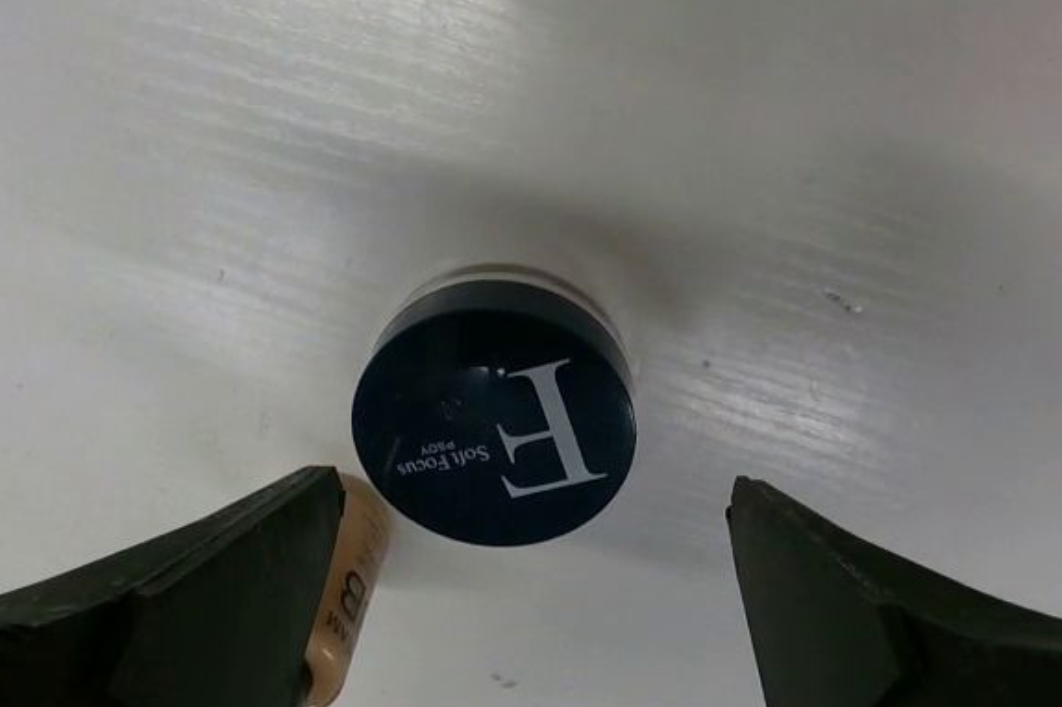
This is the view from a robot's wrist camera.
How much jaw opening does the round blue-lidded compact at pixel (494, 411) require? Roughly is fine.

6 cm

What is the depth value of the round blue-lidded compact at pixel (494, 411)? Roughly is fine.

16 cm

